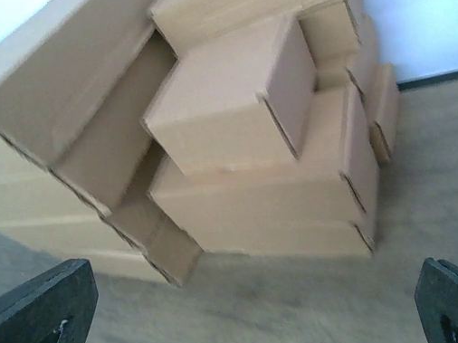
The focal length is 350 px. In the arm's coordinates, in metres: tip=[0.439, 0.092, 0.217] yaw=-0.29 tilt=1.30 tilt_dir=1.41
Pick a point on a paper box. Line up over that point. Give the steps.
Paper box: at (381, 104)
Going straight down, the gripper lands: below the picture
Gap right in the picture ≈ 0.064 m
Gap up in the picture ≈ 0.233 m
Picture right, in the arm's axes = (cos(yaw), sin(yaw)) = (cos(-0.29), sin(-0.29)) = (0.958, -0.286)
Picture up, in the arm's axes = (-sin(yaw), cos(yaw)) = (0.286, 0.958)
Move = gap right × picture right + gap up × picture up = 0.064 × (0.958, -0.286) + 0.233 × (0.286, 0.958) = (0.128, 0.205) m
Target = tip + move = (0.439, 0.092) + (0.128, 0.205) = (0.567, 0.297) m
Distance to move = √(0.128² + 0.205²) = 0.242 m
Lined up before the move (within 0.02 m)? 0.242 ≥ 0.02, so no
